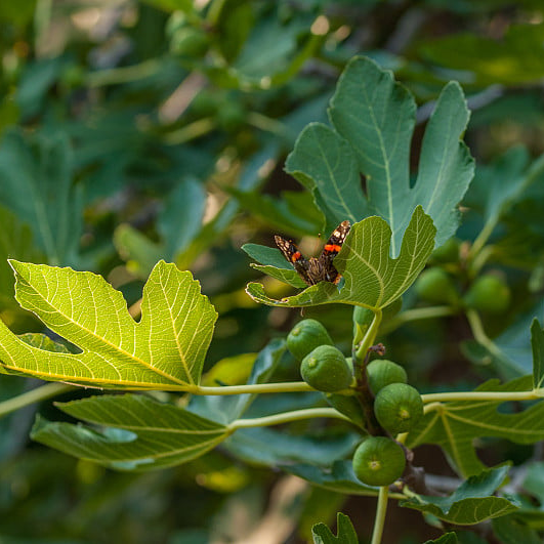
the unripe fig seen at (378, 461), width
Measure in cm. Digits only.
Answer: 2.8
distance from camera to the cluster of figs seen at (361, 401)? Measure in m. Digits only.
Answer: 0.701
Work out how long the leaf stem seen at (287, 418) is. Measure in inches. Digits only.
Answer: 2.8
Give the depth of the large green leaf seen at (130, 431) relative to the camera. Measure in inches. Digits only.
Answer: 28.5
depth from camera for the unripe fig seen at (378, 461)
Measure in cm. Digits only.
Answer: 67.5
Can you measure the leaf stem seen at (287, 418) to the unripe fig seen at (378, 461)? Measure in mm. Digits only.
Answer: 78
